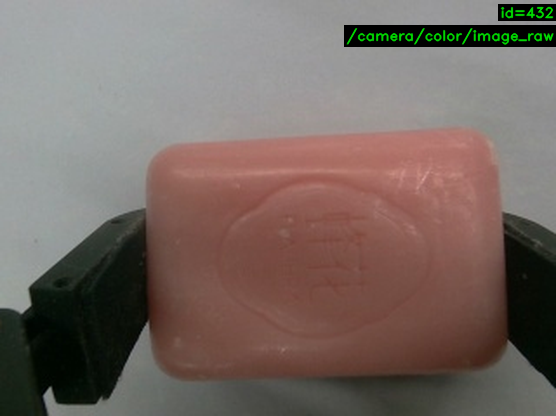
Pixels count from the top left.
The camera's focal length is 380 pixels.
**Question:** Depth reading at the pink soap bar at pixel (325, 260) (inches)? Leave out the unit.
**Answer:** 2.9

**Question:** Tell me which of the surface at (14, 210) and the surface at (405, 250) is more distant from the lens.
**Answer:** surface at (14, 210)

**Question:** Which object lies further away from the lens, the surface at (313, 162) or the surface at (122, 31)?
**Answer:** surface at (122, 31)

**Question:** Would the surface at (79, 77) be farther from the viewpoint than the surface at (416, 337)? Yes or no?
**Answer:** yes

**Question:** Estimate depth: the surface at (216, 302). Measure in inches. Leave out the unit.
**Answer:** 3.0

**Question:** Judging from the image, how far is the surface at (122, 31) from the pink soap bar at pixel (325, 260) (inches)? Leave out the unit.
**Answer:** 3.6

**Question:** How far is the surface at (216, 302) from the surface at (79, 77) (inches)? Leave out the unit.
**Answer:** 3.3

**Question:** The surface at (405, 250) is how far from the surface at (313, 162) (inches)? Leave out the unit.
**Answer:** 1.0

